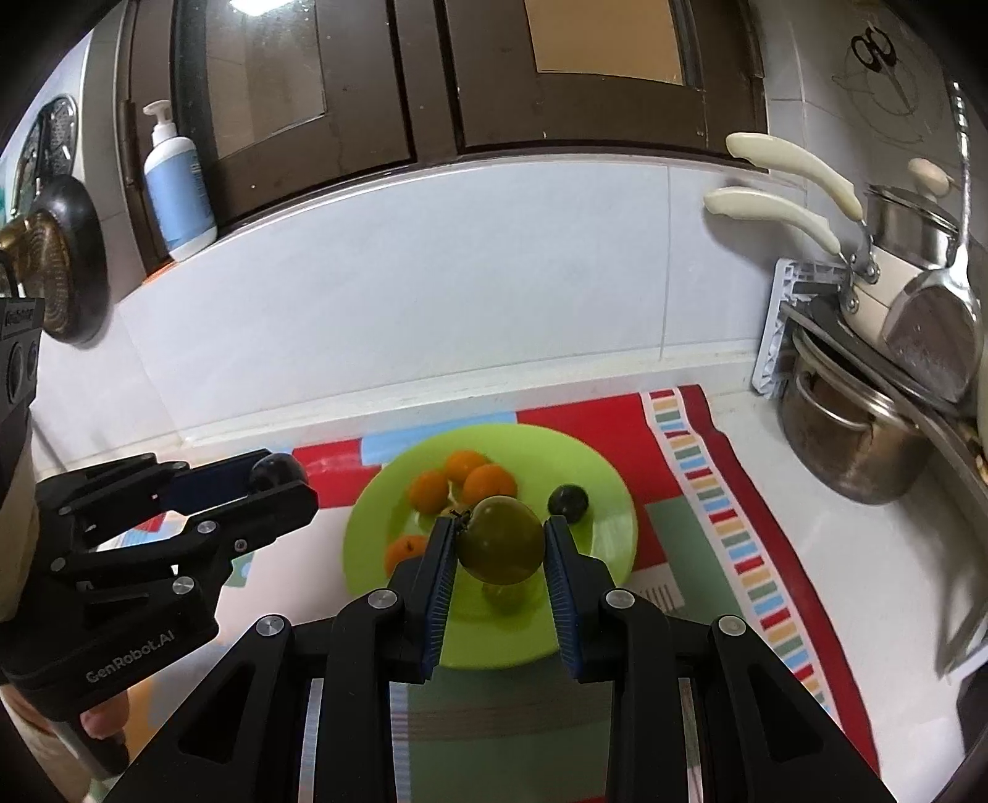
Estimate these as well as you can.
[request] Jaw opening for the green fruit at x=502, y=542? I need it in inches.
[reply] Looks like 1.0 inches.
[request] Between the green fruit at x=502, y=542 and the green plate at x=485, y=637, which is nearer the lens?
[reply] Closer: the green fruit
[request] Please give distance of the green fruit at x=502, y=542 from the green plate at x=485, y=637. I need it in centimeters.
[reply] Looks like 13.7 centimeters.
